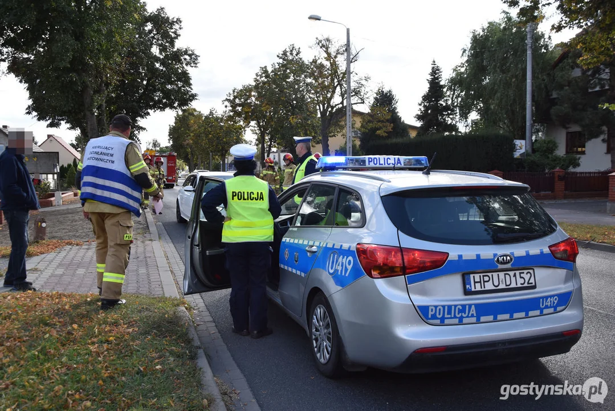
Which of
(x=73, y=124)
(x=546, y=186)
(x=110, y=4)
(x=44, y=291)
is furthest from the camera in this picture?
(x=73, y=124)

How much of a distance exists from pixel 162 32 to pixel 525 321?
31310 mm

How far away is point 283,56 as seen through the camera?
121ft

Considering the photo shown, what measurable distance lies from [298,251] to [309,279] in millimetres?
392

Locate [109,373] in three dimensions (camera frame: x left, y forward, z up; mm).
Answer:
(1403, 3602, -1187)

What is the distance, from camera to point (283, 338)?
4.98m

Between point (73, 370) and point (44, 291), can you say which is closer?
point (73, 370)

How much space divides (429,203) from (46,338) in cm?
330

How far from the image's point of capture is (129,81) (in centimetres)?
2983

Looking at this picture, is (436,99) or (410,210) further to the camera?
(436,99)

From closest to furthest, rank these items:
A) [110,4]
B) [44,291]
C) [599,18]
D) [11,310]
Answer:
[11,310], [44,291], [599,18], [110,4]

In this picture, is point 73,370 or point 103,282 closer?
point 73,370

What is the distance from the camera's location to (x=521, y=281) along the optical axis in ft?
10.9

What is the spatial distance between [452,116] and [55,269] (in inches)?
1625

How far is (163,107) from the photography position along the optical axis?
1255 inches

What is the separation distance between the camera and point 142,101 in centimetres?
3098

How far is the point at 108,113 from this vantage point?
102ft

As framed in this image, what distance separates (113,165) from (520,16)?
50.4ft

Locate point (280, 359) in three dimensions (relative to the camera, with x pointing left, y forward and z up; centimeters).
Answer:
(24, 442, -134)

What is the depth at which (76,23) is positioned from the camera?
17.6m

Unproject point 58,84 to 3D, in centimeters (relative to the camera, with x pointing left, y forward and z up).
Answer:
(944, 1928, 458)

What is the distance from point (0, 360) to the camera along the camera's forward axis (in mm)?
3744

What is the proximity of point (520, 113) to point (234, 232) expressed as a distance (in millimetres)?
34364
